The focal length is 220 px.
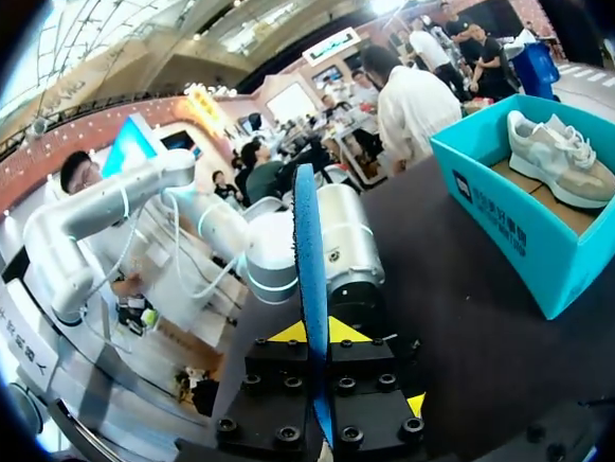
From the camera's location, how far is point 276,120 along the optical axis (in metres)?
6.112

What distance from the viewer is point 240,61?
17.030ft

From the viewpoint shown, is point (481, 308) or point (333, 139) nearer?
point (481, 308)

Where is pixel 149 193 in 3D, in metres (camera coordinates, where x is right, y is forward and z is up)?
(-0.379, 0.432, 0.091)

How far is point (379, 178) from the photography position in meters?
2.258

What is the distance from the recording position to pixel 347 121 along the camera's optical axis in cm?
223.5

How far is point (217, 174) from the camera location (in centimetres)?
357.4

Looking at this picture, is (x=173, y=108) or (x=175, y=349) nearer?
(x=175, y=349)

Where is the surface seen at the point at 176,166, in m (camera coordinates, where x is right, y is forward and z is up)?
(-0.326, 0.467, 0.159)

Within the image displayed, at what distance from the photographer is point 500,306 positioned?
0.650 feet

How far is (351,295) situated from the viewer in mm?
266

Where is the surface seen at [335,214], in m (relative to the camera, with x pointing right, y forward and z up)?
(0.042, 0.343, 0.025)

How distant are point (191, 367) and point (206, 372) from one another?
182 millimetres

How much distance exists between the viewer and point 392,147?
35.49 inches

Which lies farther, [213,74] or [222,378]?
[213,74]

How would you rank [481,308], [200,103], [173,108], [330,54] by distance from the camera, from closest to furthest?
[481,308], [173,108], [200,103], [330,54]

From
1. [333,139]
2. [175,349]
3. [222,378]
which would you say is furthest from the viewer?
[333,139]

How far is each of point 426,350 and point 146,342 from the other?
7.523ft

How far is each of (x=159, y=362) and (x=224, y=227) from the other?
2.215m

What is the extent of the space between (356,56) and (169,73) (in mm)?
4830

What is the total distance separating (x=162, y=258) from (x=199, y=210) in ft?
1.873

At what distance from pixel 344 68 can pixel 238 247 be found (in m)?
6.389

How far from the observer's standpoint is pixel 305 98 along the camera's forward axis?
5543 millimetres
